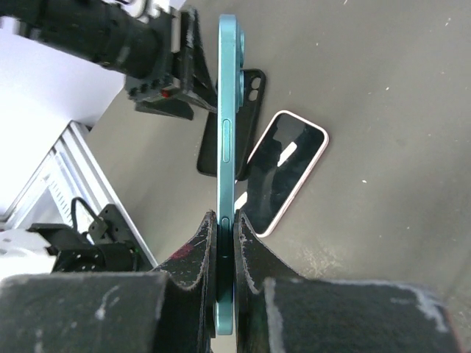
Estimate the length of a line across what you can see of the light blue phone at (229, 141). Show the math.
Actual span ≈ 12.4 cm
Edges: (226, 334), (231, 15)
Span in the image = sqrt((231 - 226)^2 + (334 - 15)^2) = 319 px
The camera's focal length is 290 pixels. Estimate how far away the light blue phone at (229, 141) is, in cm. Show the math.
Distance from the camera = focal length * actual span / span in the image = 290 * 12.4 / 319 = 11.3 cm
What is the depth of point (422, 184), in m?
0.291
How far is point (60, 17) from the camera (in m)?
0.226
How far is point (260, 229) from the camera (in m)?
0.354
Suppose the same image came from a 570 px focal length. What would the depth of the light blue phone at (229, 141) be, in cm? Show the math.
Distance from the camera = focal length * actual span / span in the image = 570 * 12.4 / 319 = 22.2 cm
